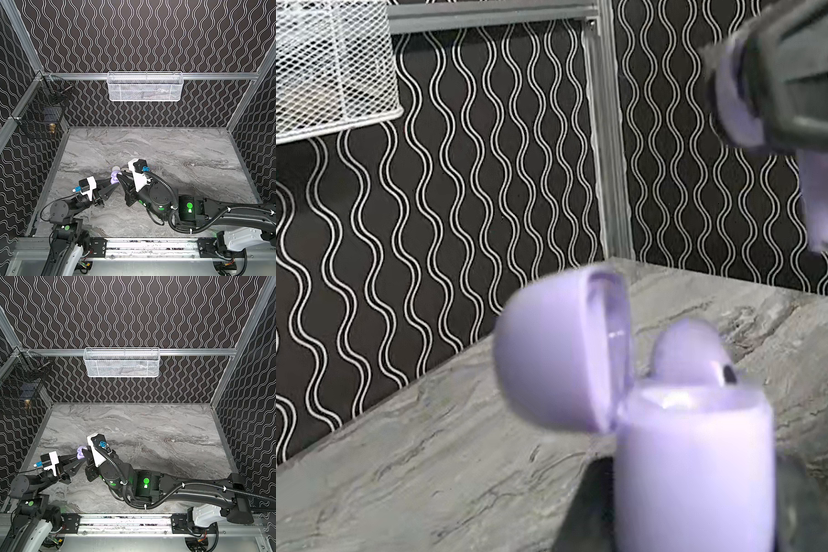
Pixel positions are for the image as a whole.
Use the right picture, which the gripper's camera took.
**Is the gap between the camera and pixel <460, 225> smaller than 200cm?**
Yes.

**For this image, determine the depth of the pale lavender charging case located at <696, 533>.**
Around 7.4cm.

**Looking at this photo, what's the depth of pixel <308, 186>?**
Around 73.2cm.

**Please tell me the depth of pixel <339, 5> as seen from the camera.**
Around 56.1cm.

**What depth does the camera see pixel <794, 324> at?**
Around 76.7cm.

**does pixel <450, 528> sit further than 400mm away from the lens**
Yes.

